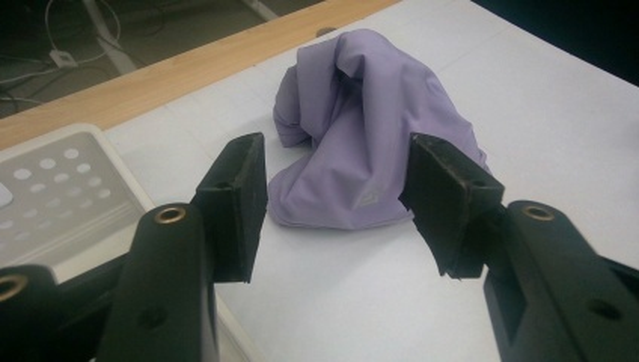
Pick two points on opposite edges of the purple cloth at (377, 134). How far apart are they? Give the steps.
Actual size ≈ 15.0 cm
Endpoints: (377, 33), (377, 225)
Size in pixels = 225 − 33 = 192 px
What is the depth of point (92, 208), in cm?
26.5
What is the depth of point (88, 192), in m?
0.253
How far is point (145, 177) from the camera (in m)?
0.302
